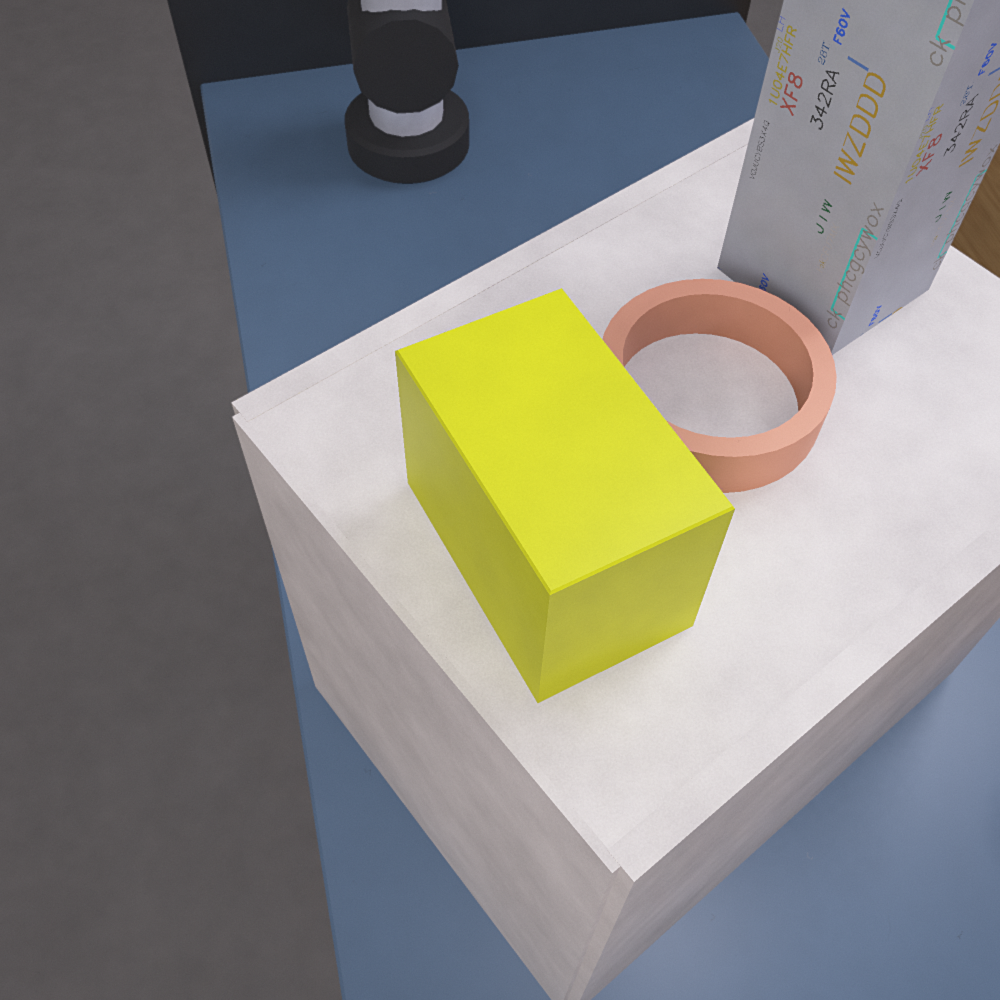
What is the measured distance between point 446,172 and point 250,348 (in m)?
0.25

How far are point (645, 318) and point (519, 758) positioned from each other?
7.56 inches

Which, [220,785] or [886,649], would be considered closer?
[886,649]

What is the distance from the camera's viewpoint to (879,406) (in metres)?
0.44

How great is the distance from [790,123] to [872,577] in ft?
0.58

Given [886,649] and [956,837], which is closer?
[886,649]

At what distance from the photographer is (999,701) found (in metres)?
0.65

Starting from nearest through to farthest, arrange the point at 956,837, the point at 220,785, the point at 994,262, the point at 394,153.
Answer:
1. the point at 956,837
2. the point at 394,153
3. the point at 994,262
4. the point at 220,785

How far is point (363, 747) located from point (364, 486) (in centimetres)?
26.0

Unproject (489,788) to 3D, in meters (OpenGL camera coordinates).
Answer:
(-0.004, -0.112, -0.410)

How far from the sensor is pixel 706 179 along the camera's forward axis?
0.52 m

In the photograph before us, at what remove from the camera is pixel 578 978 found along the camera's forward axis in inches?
19.08

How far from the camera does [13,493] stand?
1615 millimetres

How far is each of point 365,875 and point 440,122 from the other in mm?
626

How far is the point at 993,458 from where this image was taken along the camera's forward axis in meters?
0.43

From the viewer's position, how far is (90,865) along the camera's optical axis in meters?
1.30

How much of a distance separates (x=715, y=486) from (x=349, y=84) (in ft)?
2.65

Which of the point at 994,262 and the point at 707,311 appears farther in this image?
the point at 994,262

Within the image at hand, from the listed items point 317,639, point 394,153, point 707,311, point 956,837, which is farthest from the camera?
point 394,153

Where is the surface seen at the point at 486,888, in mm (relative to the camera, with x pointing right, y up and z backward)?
(-7, -197, -536)

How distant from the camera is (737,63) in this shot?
102.7cm

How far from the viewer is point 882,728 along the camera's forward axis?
597 millimetres

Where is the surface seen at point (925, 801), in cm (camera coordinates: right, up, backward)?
(24.9, -17.6, -61.8)
